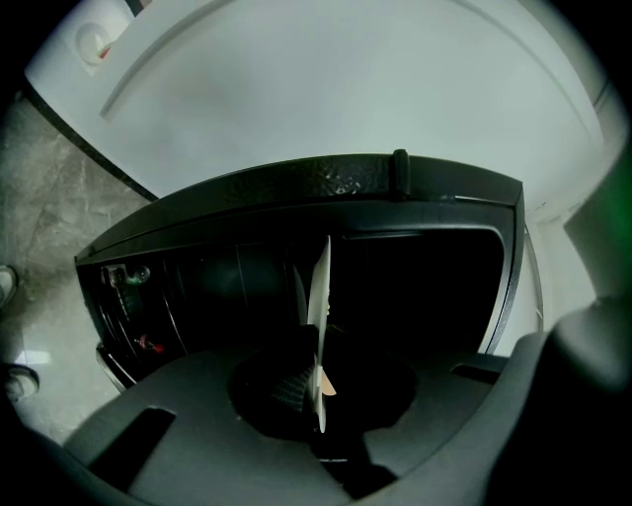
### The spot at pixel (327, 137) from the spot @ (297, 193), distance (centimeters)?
45.1cm

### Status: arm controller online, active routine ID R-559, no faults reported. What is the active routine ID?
The active routine ID is R-559.

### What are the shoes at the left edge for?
They are worn to protect the feet while walking.

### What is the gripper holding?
A thin, whitish plate-like object, seen edge-on

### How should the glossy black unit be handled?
Carefully, without bumping or scratching it

